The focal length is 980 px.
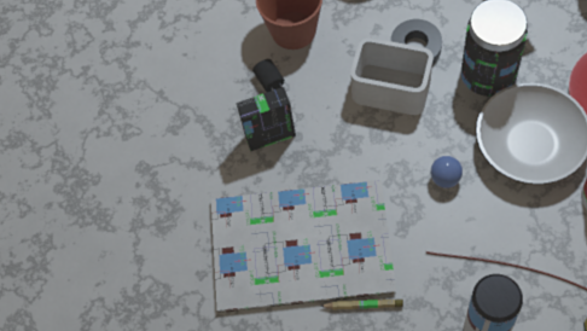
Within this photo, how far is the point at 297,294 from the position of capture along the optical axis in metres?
1.160

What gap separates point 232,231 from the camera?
120.2 cm

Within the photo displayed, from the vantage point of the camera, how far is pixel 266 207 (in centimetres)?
121.2

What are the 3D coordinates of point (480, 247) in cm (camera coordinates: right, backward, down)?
(22.5, -117.6, 9.9)

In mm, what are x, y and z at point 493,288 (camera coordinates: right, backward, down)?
(208, -1014, 128)

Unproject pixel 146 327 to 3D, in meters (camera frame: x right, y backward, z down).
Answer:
(-0.174, -1.166, 0.193)

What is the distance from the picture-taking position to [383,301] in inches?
45.17

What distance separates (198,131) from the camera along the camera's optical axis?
1.277 m

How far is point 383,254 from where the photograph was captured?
1.173m

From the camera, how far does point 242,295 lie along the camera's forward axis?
116.5cm

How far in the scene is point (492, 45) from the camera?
1.157 m

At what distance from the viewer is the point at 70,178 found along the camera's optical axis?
49.68 inches
